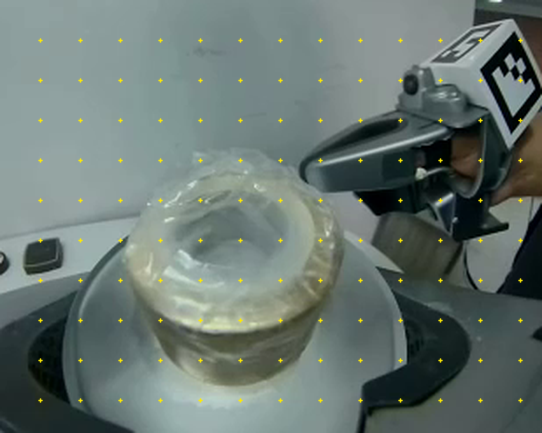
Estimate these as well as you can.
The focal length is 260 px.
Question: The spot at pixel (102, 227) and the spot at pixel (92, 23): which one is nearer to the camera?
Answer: the spot at pixel (92, 23)

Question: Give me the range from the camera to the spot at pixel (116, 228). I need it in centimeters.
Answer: 48.2 cm

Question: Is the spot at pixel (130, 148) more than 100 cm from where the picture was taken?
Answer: no

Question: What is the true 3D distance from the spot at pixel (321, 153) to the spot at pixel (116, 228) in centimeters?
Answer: 45.3 cm

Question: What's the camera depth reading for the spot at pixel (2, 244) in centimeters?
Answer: 37.0 cm

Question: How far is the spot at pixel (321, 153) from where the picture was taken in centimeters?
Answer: 19.7 cm

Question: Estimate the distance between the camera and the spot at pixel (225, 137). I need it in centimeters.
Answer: 57.6 cm

